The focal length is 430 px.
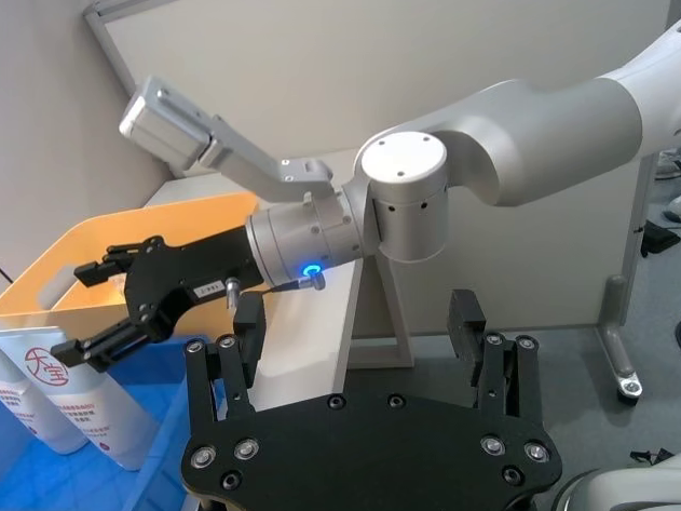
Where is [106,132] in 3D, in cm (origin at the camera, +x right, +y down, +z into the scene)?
(-47.8, -25.1, 86.3)

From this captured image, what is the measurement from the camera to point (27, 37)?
69.6 cm

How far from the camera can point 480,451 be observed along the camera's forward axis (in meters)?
0.116

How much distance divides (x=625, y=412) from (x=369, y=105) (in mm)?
987

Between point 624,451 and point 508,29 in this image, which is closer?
point 508,29

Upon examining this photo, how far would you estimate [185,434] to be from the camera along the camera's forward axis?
0.391m

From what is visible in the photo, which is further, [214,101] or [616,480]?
[214,101]

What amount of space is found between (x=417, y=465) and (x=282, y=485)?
0.036m

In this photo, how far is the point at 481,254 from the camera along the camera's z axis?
3.363 ft

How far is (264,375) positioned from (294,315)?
0.093 metres

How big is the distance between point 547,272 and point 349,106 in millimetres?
626

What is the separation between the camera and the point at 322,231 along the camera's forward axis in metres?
0.286

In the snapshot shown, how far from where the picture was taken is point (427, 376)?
1273 millimetres

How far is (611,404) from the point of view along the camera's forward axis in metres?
1.084

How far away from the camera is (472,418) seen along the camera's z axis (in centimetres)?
12.4

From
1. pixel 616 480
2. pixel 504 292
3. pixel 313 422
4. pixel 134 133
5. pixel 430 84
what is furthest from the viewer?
pixel 504 292

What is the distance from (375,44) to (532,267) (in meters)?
0.635

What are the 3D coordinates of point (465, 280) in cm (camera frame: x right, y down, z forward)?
(31.9, 6.3, 107.8)

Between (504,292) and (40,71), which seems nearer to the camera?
(40,71)

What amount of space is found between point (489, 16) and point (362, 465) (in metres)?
0.792

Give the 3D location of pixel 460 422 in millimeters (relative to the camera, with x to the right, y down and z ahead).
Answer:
(35, 49, 123)

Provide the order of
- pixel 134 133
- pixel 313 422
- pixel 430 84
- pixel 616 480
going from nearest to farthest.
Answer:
pixel 313 422 → pixel 134 133 → pixel 616 480 → pixel 430 84

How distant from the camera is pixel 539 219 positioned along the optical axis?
94.8cm
